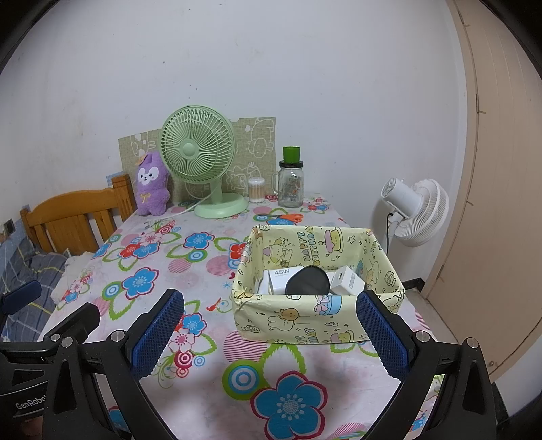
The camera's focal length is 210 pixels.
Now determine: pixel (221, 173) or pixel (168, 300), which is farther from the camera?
pixel (221, 173)
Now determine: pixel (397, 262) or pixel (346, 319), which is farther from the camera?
pixel (397, 262)
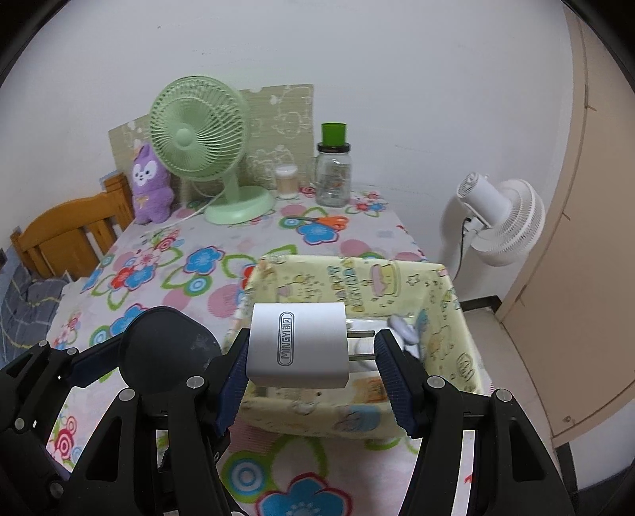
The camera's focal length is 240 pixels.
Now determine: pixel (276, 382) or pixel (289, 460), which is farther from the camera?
pixel (289, 460)
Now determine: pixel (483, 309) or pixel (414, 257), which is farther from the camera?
pixel (483, 309)
